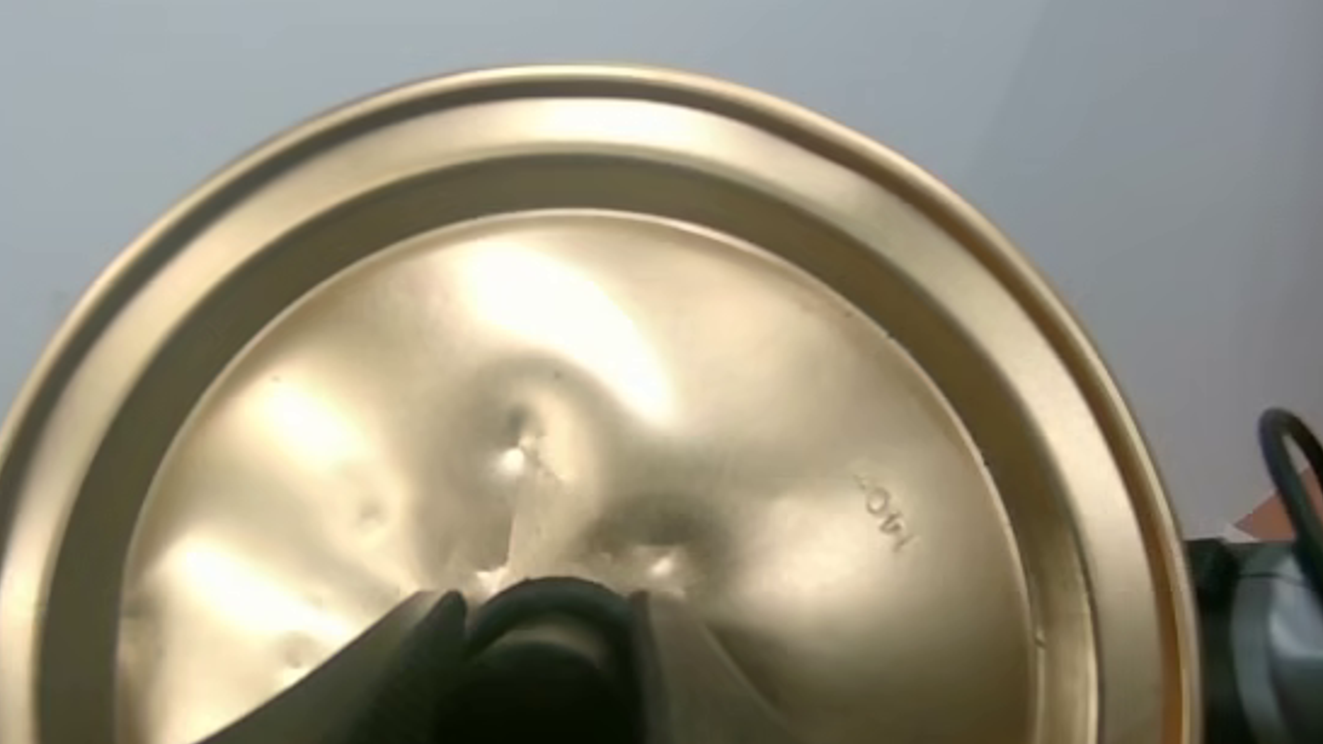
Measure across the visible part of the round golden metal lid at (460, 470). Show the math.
Actual size: about 16.8 cm
Edges: (12, 416), (1179, 557)
Size in pixels = sqrt((1179 - 12)^2 + (557 - 416)^2) = 1175 px
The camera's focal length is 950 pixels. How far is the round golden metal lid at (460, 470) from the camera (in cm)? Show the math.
Depth = focal length * actual size / size in pixels = 950 * 16.8 / 1175 = 13.6 cm
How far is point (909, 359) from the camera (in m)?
0.14
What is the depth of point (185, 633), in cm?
14.4
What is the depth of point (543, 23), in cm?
41.3
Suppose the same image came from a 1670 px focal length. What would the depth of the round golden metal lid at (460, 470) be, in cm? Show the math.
Depth = focal length * actual size / size in pixels = 1670 * 16.8 / 1175 = 23.9 cm
